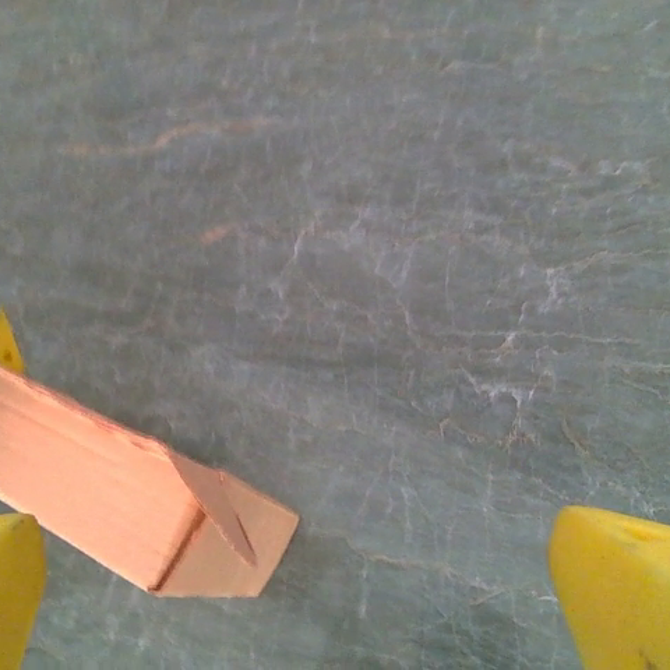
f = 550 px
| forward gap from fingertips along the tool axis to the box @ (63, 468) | 77mm |
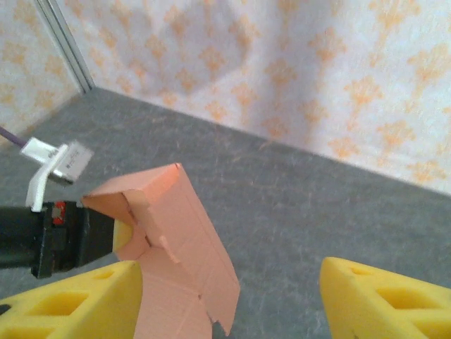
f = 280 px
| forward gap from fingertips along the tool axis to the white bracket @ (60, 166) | 170mm |
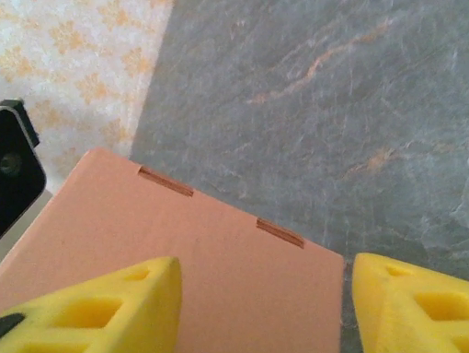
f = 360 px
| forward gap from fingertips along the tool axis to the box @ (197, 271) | 11mm |
